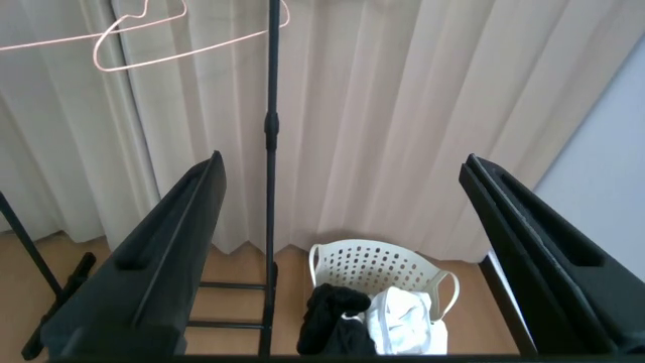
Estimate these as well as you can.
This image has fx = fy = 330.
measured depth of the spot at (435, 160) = 115.2 centimeters
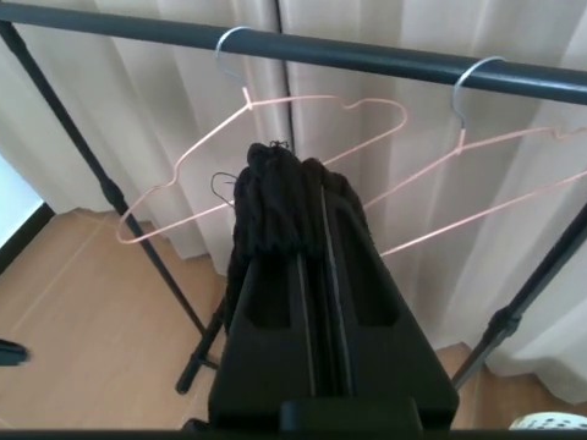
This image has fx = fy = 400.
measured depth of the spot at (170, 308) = 154.0 centimeters
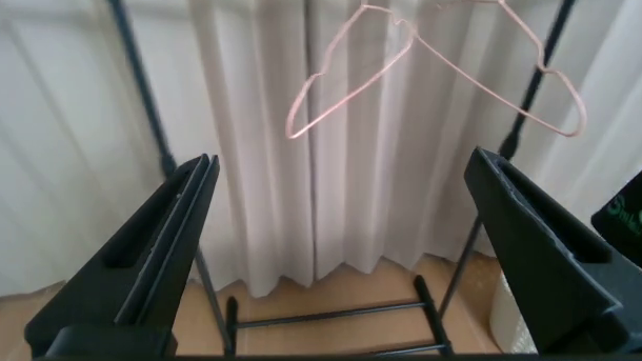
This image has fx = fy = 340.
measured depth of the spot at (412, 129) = 104.2 centimeters
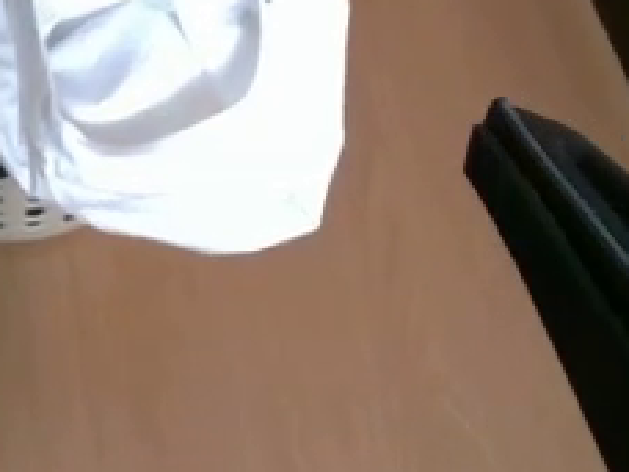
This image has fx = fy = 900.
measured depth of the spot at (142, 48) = 45.5 centimeters
